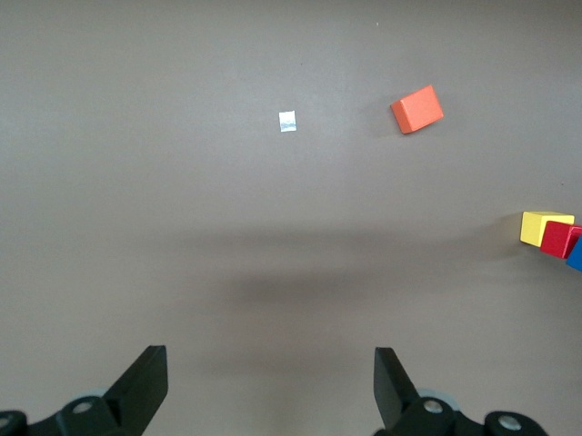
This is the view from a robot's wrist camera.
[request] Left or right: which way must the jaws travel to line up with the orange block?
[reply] right
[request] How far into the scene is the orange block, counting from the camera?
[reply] 497mm
